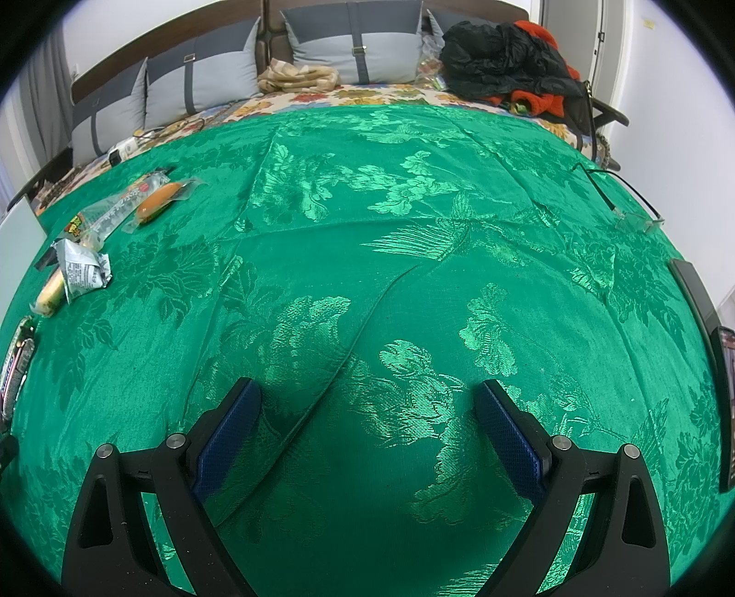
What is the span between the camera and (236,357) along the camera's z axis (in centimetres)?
12.7

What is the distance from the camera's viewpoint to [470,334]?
0.440 feet

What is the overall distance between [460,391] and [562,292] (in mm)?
101

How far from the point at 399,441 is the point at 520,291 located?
0.109m

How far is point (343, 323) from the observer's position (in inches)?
5.45

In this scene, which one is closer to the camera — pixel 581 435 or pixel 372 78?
pixel 581 435

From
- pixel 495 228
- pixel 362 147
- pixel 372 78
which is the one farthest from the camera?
pixel 372 78

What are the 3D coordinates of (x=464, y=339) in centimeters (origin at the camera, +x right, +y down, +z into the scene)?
(4.9, 1.7, 13.3)

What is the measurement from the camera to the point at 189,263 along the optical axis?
0.168 meters

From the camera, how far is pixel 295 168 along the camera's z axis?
240 mm

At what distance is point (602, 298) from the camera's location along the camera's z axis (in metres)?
0.146

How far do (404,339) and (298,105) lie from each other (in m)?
0.855

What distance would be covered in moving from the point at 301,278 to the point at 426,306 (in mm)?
70

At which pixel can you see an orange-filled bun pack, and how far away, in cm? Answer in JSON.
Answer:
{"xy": [159, 201], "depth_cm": 20.7}

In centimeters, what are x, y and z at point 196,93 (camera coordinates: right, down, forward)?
(-68.5, -86.3, 75.9)

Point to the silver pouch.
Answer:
[80,268]

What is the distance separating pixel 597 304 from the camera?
143 mm

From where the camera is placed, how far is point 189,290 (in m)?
0.153

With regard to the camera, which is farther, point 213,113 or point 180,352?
point 213,113
